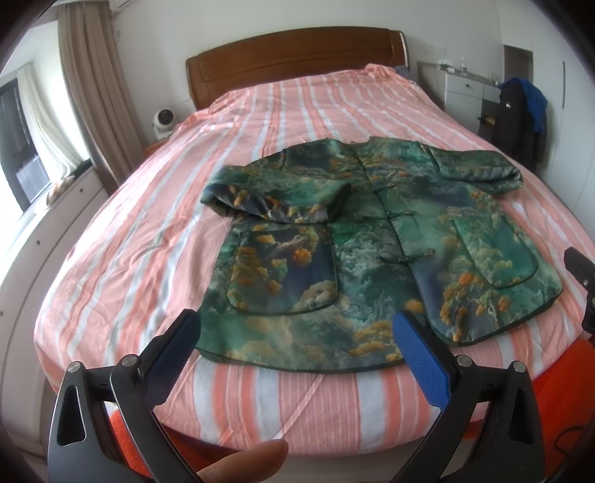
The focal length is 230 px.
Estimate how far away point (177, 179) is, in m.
0.59
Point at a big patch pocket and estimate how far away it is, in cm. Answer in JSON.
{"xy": [283, 270], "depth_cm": 30.5}
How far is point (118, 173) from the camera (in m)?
1.43
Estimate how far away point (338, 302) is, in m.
0.26
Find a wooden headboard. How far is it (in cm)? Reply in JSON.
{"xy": [279, 56], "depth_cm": 131.8}
